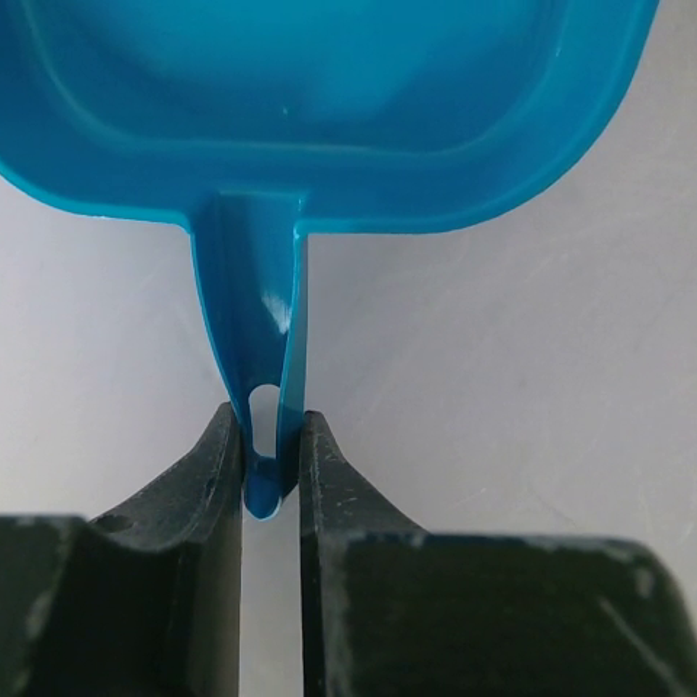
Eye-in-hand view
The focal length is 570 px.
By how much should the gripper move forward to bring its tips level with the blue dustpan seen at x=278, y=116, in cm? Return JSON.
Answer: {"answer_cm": 3.0}
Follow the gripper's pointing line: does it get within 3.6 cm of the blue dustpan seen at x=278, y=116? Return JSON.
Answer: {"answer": false}
